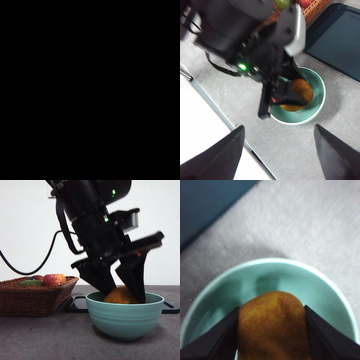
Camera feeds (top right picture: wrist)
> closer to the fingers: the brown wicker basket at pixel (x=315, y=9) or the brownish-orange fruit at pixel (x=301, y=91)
the brownish-orange fruit
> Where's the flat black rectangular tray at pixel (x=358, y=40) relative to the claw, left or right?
right
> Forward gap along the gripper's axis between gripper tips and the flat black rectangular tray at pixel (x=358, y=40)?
approx. 29.4 cm
